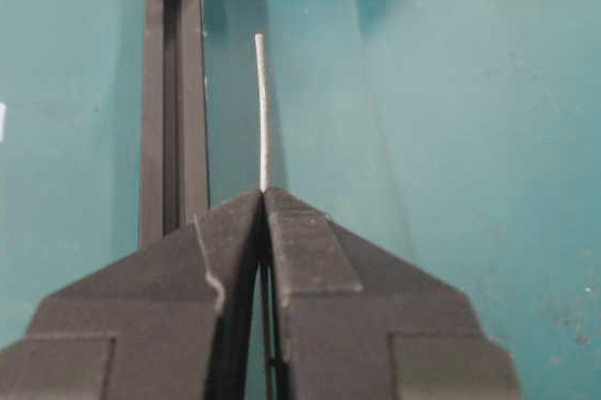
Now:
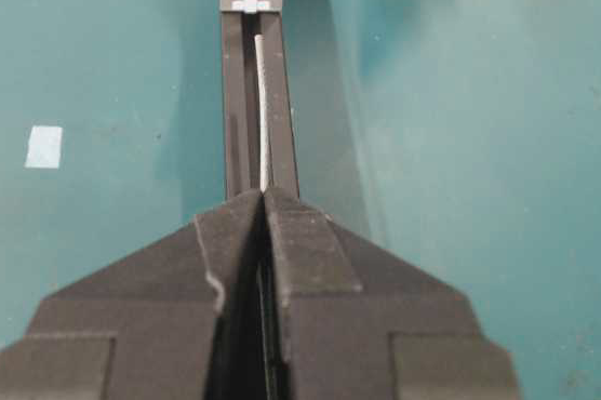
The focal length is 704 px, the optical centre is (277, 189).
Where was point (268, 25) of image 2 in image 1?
[188, 3]
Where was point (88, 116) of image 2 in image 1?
[28, 92]
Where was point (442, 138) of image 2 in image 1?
[361, 104]
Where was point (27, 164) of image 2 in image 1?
out of view
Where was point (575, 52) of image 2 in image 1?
[493, 18]
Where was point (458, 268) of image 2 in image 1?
[369, 223]
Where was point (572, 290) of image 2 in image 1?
[473, 240]
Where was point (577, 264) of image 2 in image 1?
[480, 216]
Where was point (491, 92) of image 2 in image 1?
[410, 58]
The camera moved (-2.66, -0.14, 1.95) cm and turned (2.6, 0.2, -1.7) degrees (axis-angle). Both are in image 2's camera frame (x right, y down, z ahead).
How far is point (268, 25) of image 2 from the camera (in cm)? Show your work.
Same point in image 1: (188, 3)
Lens distortion: small
Corrected for the turn = (188, 3) rotated by (-2.6, -0.2, 1.7) degrees = (192, 34)
Shift in x = 192 − 268 = -76 px
Pixels from centre = 192 − 277 = -85 px
Depth = (focal length × move right − pixels from centre × move ahead) / shift = (704 × (-2.66) − (-85) × 1.95) / (-76) = (-1872.64 − (-165.75)) / (-76) = -1706.89 / (-76) = 22.5 cm
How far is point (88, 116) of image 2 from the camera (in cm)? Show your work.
Same point in image 1: (28, 92)
Lens distortion: small
Corrected for the turn = (28, 92) rotated by (-2.6, -0.2, 1.7) degrees = (29, 117)
Shift in x = 29 − 88 = -59 px
Pixels from centre = 29 − 277 = -248 px
Depth = (focal length × move right − pixels from centre × move ahead) / shift = (704 × (-2.66) − (-248) × 1.95) / (-59) = (-1872.64 − (-483.6)) / (-59) = -1389.04 / (-59) = 23.5 cm
